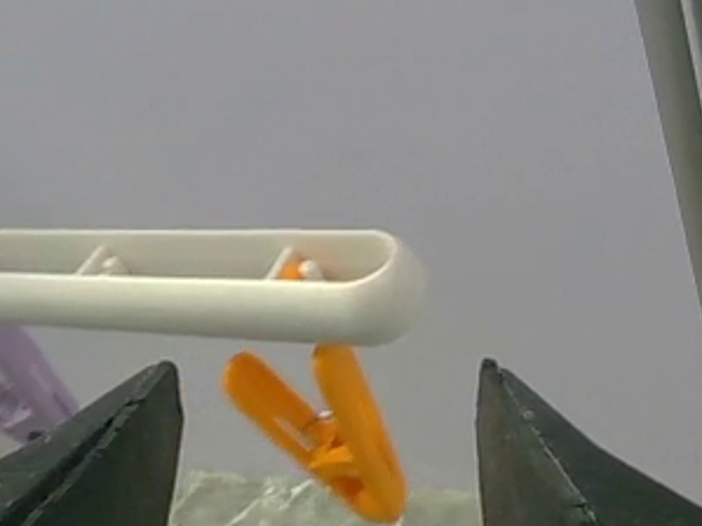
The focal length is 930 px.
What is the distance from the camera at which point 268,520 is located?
0.75m

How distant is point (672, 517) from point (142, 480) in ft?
0.23

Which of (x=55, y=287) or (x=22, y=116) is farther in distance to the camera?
(x=22, y=116)

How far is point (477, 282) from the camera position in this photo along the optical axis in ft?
1.99

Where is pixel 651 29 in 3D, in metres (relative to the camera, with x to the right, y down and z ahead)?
(0.048, -0.037, 0.146)

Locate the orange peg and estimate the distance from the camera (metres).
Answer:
[327,423], 0.216 metres

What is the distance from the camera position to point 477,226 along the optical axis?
0.58 metres

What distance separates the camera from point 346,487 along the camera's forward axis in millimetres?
220

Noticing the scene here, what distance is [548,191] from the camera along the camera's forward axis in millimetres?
549

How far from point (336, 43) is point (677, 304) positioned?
0.854 feet

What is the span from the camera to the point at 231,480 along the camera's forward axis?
2.623 ft

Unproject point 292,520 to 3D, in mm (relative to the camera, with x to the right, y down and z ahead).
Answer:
(-47, 208, 743)

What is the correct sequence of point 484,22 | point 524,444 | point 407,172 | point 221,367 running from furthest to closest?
point 221,367 > point 407,172 > point 484,22 > point 524,444

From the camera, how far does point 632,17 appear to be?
0.47 metres

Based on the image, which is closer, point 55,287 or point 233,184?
point 55,287

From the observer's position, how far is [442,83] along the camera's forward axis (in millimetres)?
530

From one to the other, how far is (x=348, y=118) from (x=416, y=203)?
0.07 meters

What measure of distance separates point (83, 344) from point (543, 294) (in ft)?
1.33
